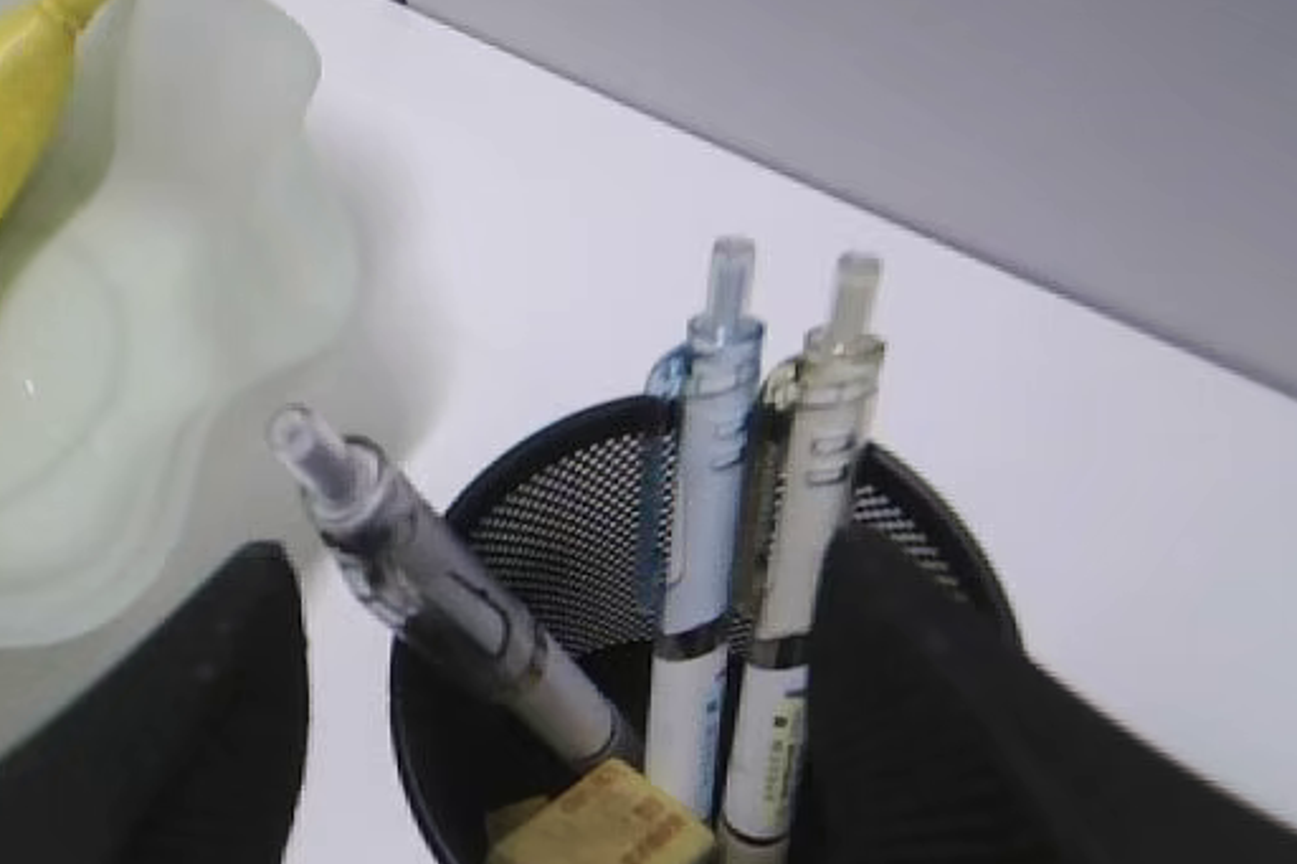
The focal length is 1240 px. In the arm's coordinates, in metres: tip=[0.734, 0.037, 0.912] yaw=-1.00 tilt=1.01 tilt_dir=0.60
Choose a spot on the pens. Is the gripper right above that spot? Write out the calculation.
Pens: pixel (708, 535)
Spot straight below the gripper: (583, 802)
Offset right in the picture ≈ 0.017 m
Offset up in the picture ≈ 0.022 m
Picture right, in the arm's axes = (cos(yaw), sin(yaw)) = (cos(-1.00), sin(-1.00)) = (0.540, -0.841)
Picture up, in the arm's axes = (-sin(yaw), cos(yaw)) = (0.841, 0.540)
Move = offset right × picture right + offset up × picture up = 0.017 × (0.540, -0.841) + 0.022 × (0.841, 0.540) = (0.028, -0.002) m
Target = tip + move = (0.734, 0.037) + (0.028, -0.002) = (0.762, 0.035) m
Distance to move = √(0.028² + (-0.002)²) = 0.028 m
Lined up (within 0.02 m)? 0.028 ≥ 0.02, so no
